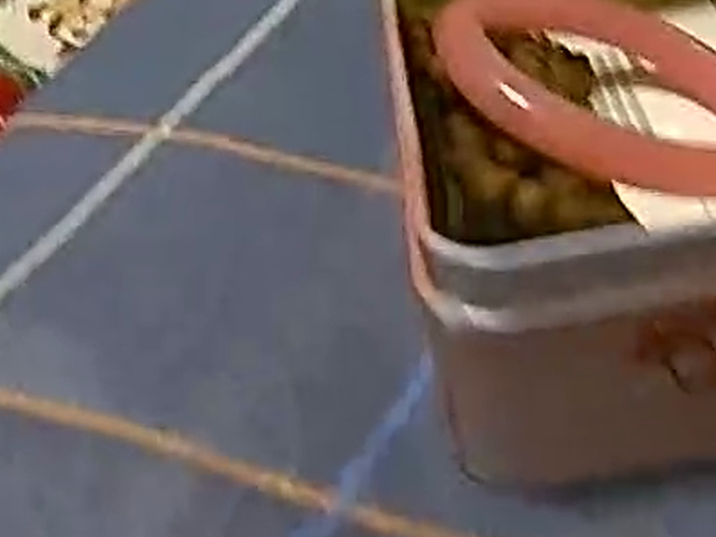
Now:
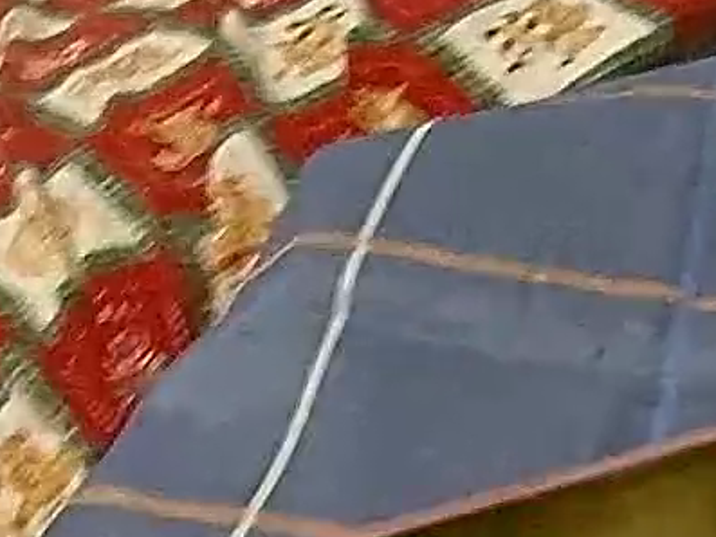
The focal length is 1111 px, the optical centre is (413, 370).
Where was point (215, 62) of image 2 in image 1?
out of view
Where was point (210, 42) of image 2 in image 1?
out of view
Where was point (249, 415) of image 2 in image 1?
out of view
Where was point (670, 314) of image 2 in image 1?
out of view
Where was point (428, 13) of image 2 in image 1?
out of view
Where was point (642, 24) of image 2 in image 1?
out of view
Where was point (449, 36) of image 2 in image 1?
out of view
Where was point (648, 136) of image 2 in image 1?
out of view
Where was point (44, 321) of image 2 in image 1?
out of view
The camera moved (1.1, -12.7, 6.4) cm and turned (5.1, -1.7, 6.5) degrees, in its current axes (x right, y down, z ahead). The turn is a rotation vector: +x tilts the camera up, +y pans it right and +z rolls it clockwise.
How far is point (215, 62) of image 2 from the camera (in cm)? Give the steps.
Match in image 1: out of view, so can't triangulate
Depth: about 47.1 cm
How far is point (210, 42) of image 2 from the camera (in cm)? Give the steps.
Match in image 1: out of view, so can't triangulate
Depth: about 49.8 cm
